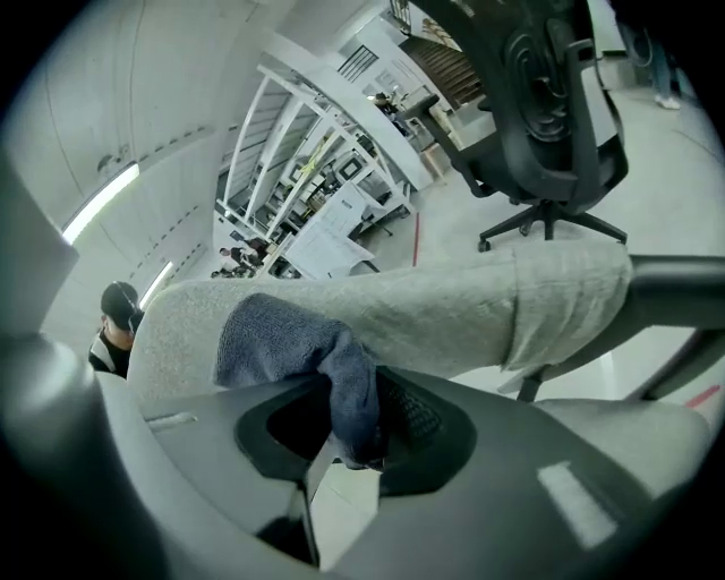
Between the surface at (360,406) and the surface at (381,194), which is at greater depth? surface at (381,194)
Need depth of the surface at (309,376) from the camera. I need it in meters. 0.09
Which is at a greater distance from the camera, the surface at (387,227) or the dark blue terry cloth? surface at (387,227)
